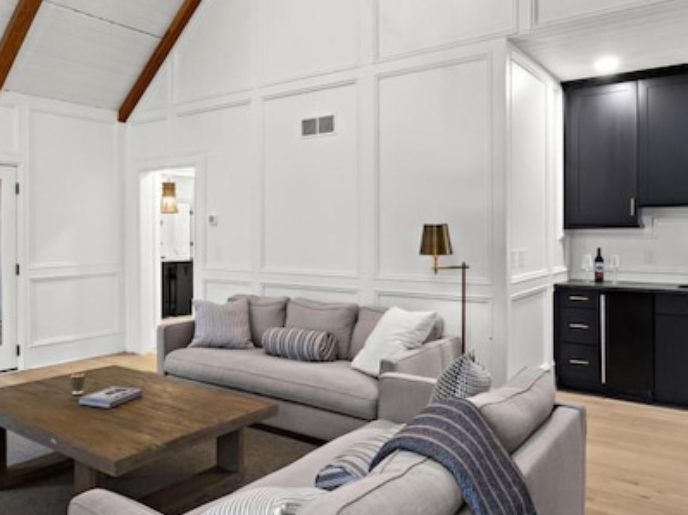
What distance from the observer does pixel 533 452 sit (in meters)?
1.99

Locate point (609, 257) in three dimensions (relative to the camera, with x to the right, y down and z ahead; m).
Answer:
(2.45, -0.01, 5.51)

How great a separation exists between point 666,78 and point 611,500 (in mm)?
3507

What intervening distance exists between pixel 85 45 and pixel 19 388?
12.2ft

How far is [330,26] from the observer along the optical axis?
16.5ft

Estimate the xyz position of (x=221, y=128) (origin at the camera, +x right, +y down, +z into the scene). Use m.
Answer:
(-1.22, -1.29, 5.80)

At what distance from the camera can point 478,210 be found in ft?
14.3

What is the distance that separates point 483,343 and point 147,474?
2.44 metres

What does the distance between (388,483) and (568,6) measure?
12.0 ft

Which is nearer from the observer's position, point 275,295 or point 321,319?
point 321,319

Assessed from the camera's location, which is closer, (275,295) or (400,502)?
(400,502)

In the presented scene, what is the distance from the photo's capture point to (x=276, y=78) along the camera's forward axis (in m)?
5.35

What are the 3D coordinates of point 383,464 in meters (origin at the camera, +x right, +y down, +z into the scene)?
(0.10, 0.54, 1.58)

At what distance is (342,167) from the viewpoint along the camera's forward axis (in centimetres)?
500

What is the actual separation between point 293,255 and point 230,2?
8.68ft

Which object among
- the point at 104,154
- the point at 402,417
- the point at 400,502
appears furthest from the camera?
the point at 104,154

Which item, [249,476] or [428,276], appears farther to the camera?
[428,276]

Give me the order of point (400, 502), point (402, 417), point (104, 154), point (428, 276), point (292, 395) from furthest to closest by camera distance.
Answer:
point (104, 154) > point (428, 276) > point (292, 395) > point (402, 417) > point (400, 502)

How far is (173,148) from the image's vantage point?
6210mm

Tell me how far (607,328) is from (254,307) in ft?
9.59

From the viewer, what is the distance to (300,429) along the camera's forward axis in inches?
153

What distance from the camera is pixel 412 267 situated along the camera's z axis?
4.68 metres

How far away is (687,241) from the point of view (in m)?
5.15
